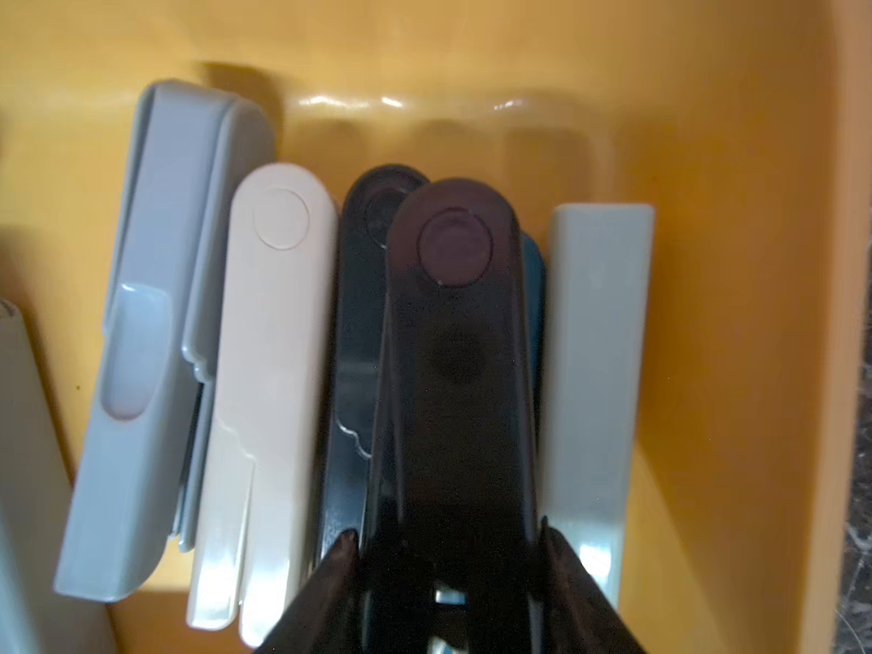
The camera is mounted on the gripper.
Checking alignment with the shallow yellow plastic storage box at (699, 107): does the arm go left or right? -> I'm going with right.
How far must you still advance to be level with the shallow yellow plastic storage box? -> Estimated 4.6 cm.
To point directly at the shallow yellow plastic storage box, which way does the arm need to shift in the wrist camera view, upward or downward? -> Up.
